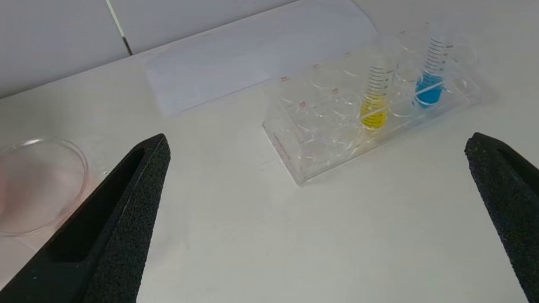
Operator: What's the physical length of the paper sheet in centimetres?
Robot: 30.3 centimetres.
